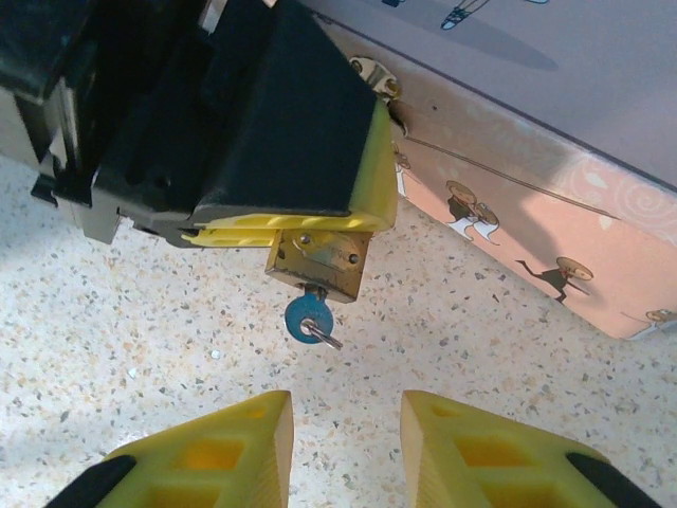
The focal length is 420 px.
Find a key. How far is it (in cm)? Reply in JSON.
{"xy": [309, 315], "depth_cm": 12.9}
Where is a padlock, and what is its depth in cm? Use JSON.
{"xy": [318, 261], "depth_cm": 12.4}
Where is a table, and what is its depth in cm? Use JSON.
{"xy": [128, 319], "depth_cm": 20.6}
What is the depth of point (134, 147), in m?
0.085
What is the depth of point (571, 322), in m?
0.171
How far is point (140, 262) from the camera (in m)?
0.219
